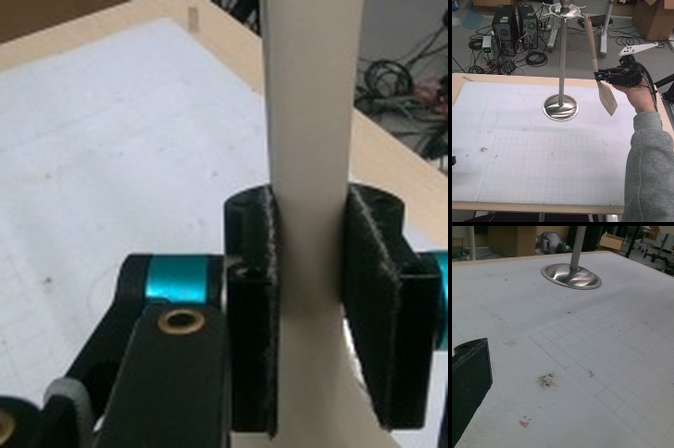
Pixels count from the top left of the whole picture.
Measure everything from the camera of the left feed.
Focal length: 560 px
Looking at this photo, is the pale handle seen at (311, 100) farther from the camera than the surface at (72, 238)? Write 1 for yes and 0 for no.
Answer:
0
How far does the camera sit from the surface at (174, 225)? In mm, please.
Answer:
The camera sees the surface at (174, 225) at a depth of 430 mm.
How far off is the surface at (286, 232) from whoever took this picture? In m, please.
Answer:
Relative to the camera, the surface at (286, 232) sits at a depth of 0.101 m.
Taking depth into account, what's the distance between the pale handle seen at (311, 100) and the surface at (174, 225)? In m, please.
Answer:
The straight-line distance between the pale handle seen at (311, 100) and the surface at (174, 225) is 0.345 m.
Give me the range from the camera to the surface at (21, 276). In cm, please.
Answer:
Measured from the camera, the surface at (21, 276) is 41.2 cm away.
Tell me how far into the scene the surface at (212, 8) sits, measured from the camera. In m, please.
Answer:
From where the picture was taken, the surface at (212, 8) is about 0.698 m away.
